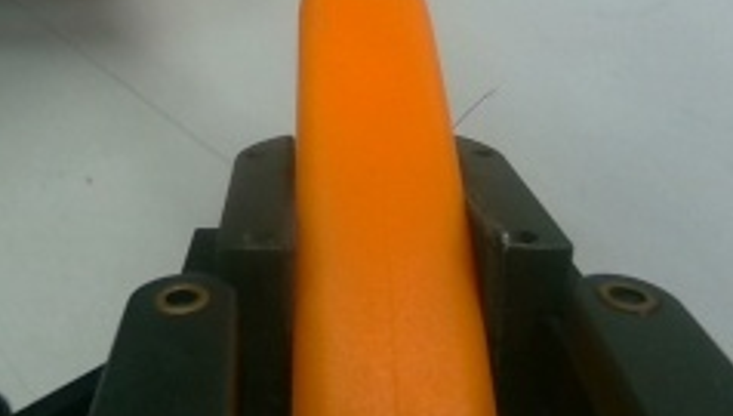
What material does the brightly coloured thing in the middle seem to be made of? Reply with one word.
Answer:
Plastic
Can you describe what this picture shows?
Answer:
A long, smooth orange object is held between the two dark jaws of a gripper, above a pale surface.
Is point (100, 177) nearer to the point the photo was taken from than the spot at (377, 93)?
Answer:
no
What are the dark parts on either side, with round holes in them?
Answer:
The gripper's jaws
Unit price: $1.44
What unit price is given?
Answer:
$1.44
Would point (198, 204) be farther from the viewpoint than point (287, 20)?
Answer:
no
